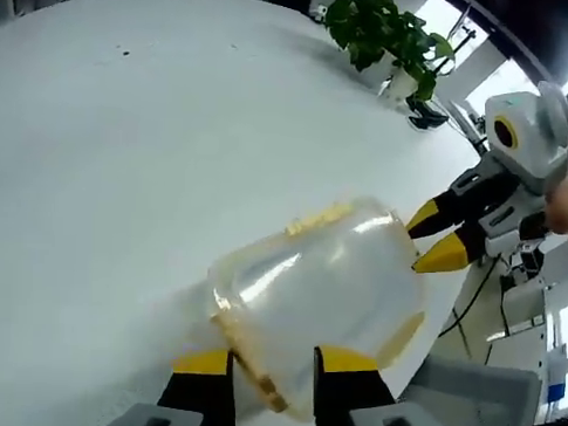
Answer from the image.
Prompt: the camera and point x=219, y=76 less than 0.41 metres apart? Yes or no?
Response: Yes

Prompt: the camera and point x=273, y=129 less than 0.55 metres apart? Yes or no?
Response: Yes

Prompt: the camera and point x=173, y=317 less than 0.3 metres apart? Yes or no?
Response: Yes

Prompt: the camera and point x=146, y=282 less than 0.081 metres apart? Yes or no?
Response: No

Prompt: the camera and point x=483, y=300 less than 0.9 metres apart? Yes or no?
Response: No

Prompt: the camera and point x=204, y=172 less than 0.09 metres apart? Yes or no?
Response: No

